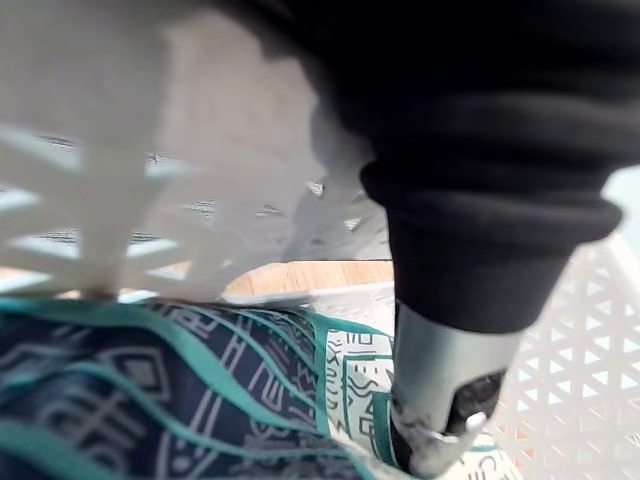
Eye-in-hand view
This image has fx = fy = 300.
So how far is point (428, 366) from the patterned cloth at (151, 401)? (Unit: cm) It's about 5.4 centimeters.
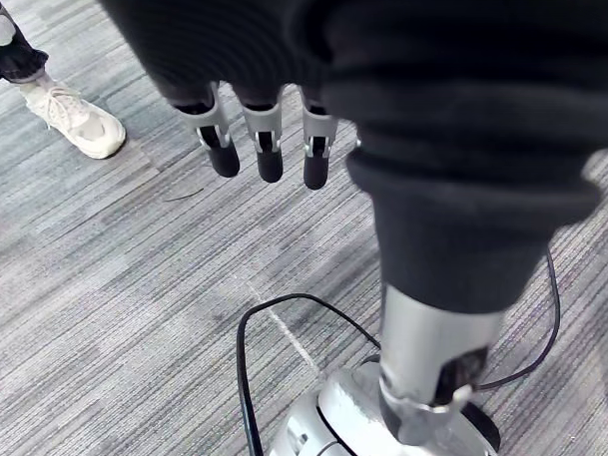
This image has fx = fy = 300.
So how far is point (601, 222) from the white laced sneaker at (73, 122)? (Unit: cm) It's about 98.5 centimeters.
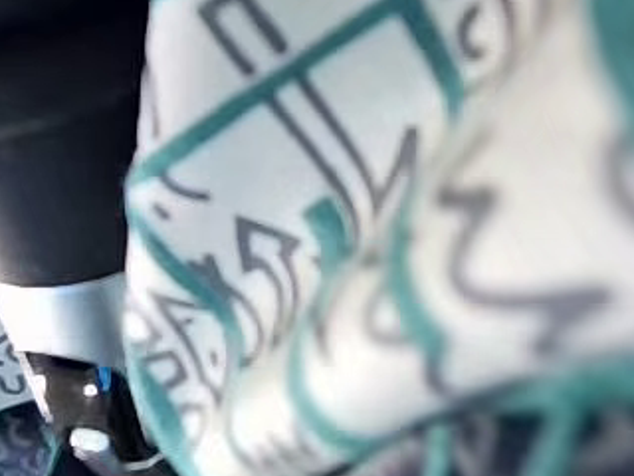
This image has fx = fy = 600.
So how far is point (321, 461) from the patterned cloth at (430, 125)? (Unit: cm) It's about 4.4 centimeters.
